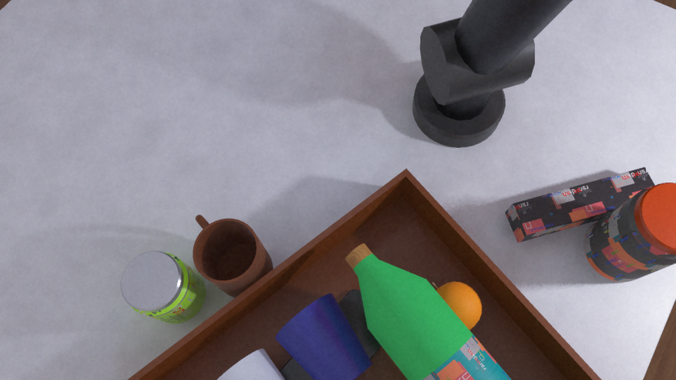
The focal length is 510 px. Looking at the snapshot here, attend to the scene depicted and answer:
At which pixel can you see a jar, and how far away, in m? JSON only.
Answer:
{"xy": [163, 287], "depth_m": 0.593}

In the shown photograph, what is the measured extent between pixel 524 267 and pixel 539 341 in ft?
0.331

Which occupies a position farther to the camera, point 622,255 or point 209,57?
point 209,57

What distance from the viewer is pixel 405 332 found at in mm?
544

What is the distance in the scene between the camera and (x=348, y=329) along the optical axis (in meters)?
0.606

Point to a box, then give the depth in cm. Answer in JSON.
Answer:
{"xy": [574, 204], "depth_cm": 67.9}

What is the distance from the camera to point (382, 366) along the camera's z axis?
0.648 meters

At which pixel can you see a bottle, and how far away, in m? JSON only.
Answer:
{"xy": [418, 324], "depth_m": 0.543}

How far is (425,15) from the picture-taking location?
84.8 centimetres

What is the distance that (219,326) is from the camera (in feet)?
2.090

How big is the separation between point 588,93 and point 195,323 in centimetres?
66.4

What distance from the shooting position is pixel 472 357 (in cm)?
53.5

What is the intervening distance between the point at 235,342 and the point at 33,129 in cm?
46.6

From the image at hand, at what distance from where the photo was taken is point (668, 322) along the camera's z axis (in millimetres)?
1499

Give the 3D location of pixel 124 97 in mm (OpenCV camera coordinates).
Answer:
(-336, -146, 811)

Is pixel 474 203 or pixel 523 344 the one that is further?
pixel 474 203

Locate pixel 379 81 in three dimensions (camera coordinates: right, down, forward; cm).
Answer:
(6.4, -17.1, 80.5)

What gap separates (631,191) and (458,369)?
35.9cm

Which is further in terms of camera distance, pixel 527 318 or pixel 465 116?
pixel 465 116

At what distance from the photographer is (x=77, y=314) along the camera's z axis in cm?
68.9

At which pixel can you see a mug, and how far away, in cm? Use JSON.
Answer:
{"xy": [230, 255], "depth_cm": 70.7}
